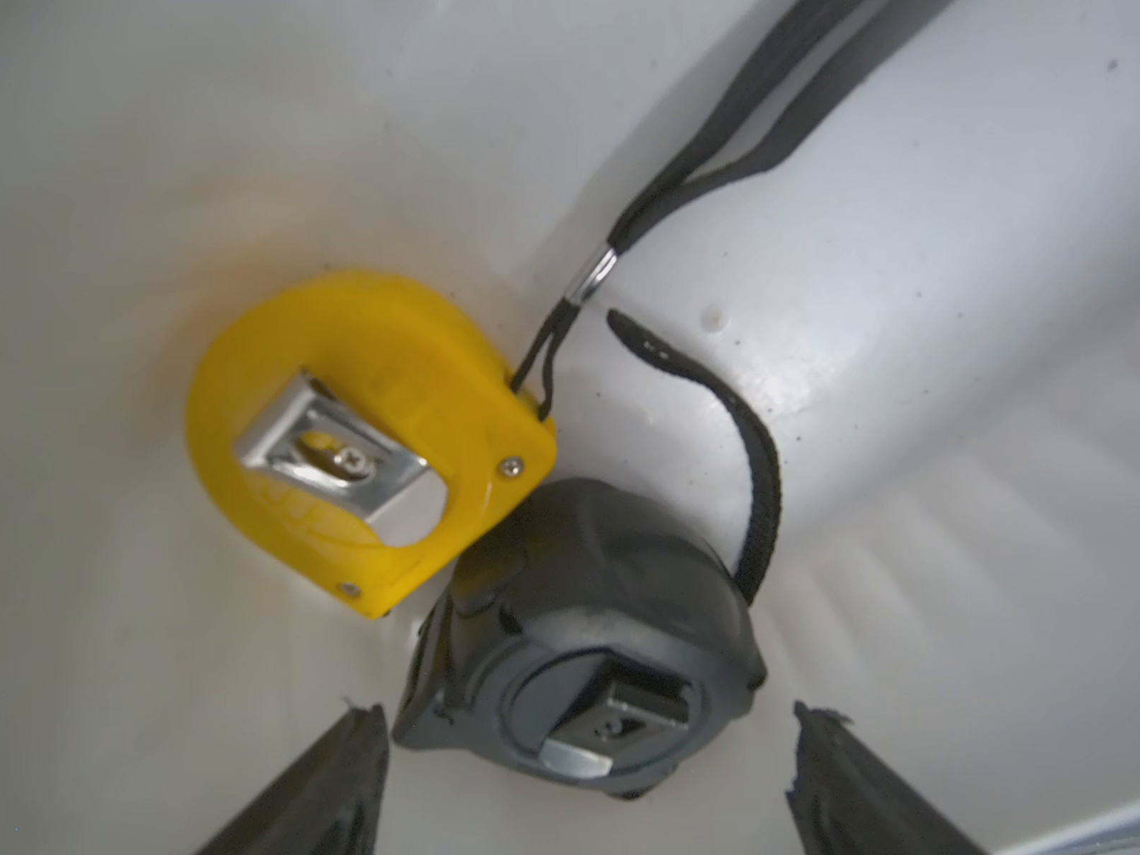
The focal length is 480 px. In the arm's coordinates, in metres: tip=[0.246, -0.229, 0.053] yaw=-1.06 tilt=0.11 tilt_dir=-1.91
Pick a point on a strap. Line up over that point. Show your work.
Strap: at (638, 340)
Spot straight below the gripper: (573, 723)
Gap right in the picture ≈ 0.016 m
Gap up in the picture ≈ 0.061 m
Picture right, in the arm's axes = (cos(yaw), sin(yaw)) = (cos(-1.06), sin(-1.06)) = (0.489, -0.872)
Picture up, in the arm's axes = (-sin(yaw), cos(yaw)) = (0.872, 0.489)
Move = gap right * picture right + gap up * picture up = 0.016 * (0.489, -0.872) + 0.061 * (0.872, 0.489) = (0.061, 0.016) m
Target = tip + move = (0.246, -0.229) + (0.061, 0.016) = (0.307, -0.213) m
Distance to move = sqrt(0.061^2 + 0.016^2) = 0.063 m
Lined up already (within 0.02 m)? 0.063 >= 0.02, so no
